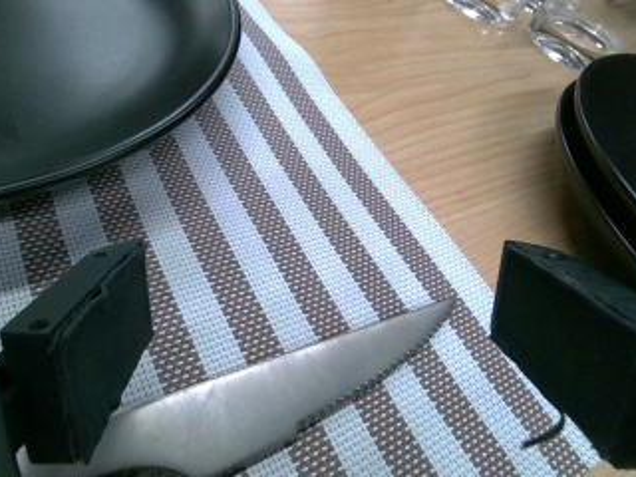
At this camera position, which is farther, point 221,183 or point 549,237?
point 549,237

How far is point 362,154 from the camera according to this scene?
0.185 meters

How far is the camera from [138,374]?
107 millimetres

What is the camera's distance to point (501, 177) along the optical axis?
20.7cm

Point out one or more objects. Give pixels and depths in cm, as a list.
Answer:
- serrated knife (281, 396): 11.4 cm
- placemat (291, 229): 14.9 cm

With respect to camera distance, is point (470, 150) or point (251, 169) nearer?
point (251, 169)

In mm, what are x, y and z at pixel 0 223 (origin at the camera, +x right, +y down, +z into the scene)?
(-91, -4, 117)

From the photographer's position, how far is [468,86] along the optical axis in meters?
0.251

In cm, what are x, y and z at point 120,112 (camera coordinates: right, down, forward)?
(-6.9, -4.4, 14.6)

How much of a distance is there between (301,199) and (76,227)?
0.076 metres

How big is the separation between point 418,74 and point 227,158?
135mm

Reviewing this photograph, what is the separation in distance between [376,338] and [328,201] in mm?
55

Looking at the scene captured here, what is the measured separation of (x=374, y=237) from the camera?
0.522 ft

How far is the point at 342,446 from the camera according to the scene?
11.3 centimetres

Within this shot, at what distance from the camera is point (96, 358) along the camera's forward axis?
69 millimetres

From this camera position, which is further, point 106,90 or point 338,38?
point 338,38

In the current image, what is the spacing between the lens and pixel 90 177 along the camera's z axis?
13.6 cm

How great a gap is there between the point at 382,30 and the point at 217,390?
0.763ft
